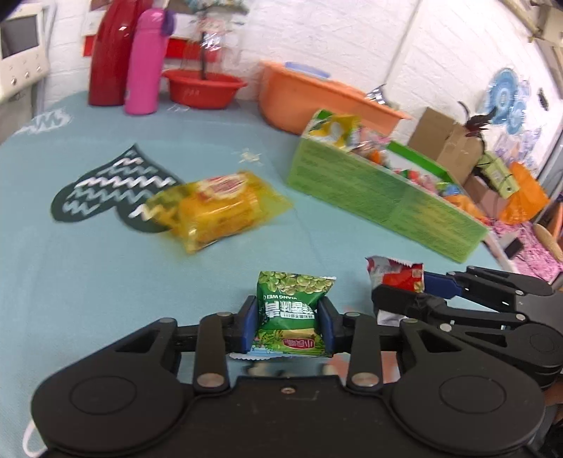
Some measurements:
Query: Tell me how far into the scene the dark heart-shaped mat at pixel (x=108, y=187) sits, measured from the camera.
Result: about 21.2 cm
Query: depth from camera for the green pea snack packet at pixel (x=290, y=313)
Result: about 13.5 cm
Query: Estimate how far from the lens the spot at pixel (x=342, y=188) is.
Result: about 29.1 cm
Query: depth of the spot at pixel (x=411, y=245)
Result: about 30.6 cm
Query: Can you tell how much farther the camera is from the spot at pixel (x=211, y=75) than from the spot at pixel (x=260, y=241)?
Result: about 25.5 cm
